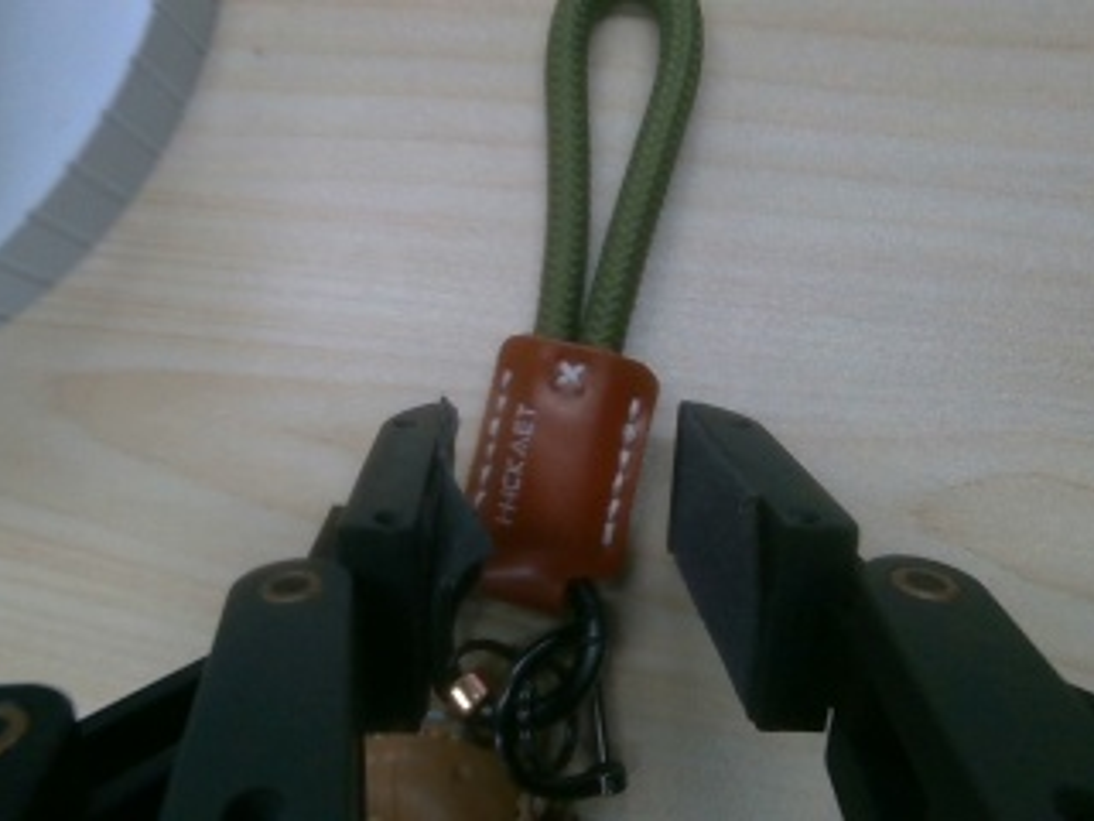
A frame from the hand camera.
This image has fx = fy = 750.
Query: How wide does the hand have to open to take the brown tag? Give it in centimetres.
Result: 2.3
Query: how far away is the brown tag from the camera in this shot
Give it in centimetres.
Result: 11.0
